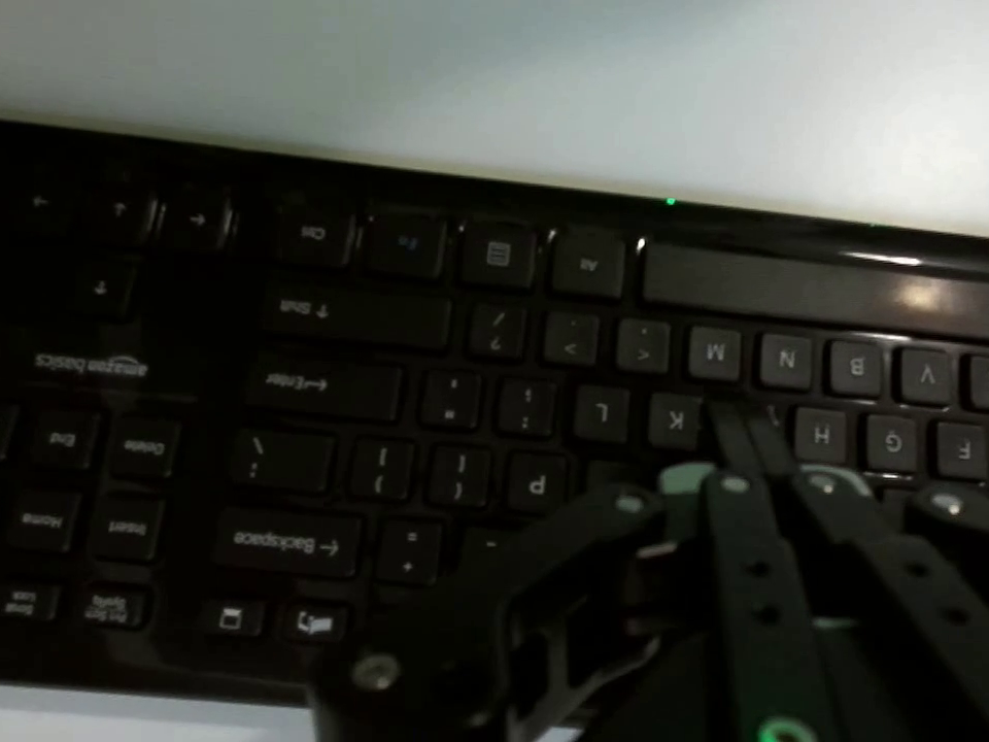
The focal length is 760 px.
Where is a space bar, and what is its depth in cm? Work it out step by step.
Pixel: (703, 279)
Edge pixels: (842, 325), (848, 266)
Apparent size = sqrt((848 - 842)**2 + (325 - 266)**2) = 59 px
Physical size ~ 1.6 cm
Distance from the camera = focal length * physical size / apparent size = 760 * 1.6 / 59 = 20.6 cm
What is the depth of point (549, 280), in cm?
19.8
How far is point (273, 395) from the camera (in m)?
0.186
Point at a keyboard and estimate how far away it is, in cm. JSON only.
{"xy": [295, 367], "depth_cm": 18.7}
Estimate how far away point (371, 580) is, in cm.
17.9
